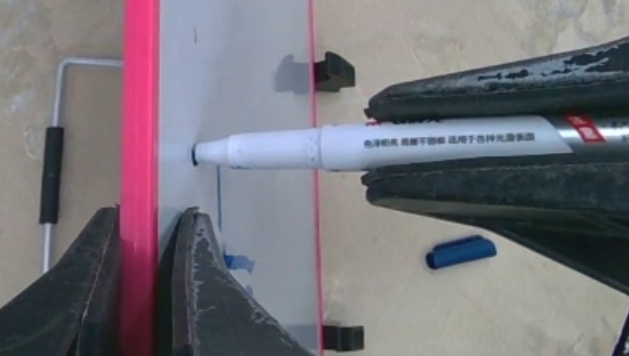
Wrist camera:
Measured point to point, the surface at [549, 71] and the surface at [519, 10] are 38 centimeters apart.
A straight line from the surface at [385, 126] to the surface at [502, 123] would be 2 centimeters long.
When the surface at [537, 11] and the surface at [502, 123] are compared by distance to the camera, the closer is the surface at [502, 123].
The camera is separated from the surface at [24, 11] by 37 centimeters.
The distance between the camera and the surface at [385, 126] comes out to 14 centimeters.
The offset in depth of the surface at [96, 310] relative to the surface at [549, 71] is -4 centimeters.
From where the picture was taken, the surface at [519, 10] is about 48 centimeters away.
